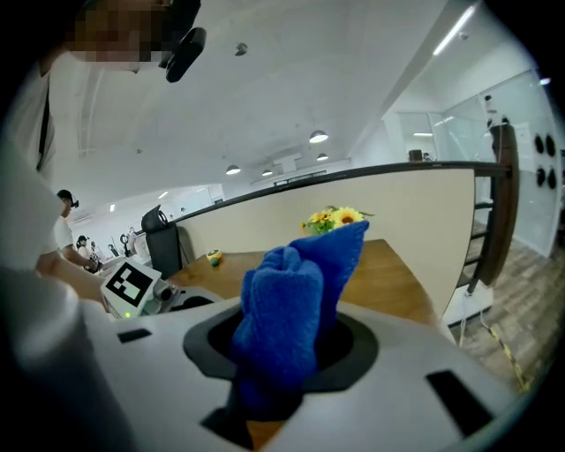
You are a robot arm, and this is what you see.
Tell me the distance between the camera and the point at [302, 214]. Report lengths in centimetres. Answer in a sentence.

The point at [302, 214] is at a depth of 54 cm.

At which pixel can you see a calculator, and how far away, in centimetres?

I don't see a calculator.

Give a pixel on a blue cloth, and its distance along the optical axis in centimetres.

[284, 312], 5 cm

Less than 600 cm between the lens and the point at [259, 116]? (yes/no)

Yes.

